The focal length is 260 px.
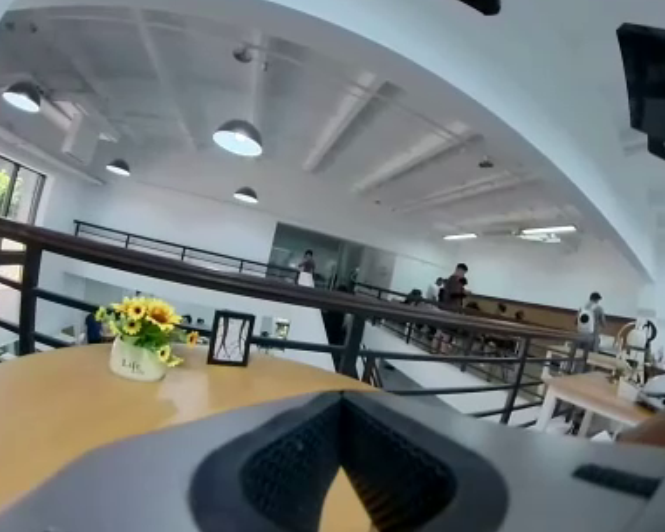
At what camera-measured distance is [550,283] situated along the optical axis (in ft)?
13.259

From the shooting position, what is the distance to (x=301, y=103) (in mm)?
3361

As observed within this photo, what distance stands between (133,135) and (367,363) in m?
6.417

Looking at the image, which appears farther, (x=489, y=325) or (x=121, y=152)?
(x=121, y=152)

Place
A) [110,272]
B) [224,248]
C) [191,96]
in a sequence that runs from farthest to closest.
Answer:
[224,248], [110,272], [191,96]

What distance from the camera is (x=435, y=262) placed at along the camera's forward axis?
5995 mm

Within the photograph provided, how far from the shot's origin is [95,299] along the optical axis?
4027 millimetres

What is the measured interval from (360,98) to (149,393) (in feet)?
11.633

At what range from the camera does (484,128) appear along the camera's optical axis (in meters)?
1.234

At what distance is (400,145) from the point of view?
152.68 inches

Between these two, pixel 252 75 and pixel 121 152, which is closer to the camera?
pixel 252 75

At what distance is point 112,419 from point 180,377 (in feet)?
0.672

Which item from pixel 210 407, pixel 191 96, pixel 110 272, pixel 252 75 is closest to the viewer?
pixel 210 407

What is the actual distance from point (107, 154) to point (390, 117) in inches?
213.68

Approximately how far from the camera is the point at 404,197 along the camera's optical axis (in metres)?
5.255

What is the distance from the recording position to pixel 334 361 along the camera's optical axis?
11.258 feet

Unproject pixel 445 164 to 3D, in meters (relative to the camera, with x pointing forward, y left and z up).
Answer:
(3.825, -1.796, 1.611)

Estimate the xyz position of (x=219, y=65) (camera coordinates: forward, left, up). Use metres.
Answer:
(2.712, 1.446, 2.547)

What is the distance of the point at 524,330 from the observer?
1355 millimetres

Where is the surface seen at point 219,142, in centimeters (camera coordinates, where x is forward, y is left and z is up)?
(221.9, 106.1, 115.8)

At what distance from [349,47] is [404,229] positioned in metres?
5.058

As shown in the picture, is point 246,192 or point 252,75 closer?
point 252,75

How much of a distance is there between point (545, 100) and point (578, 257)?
3.913m
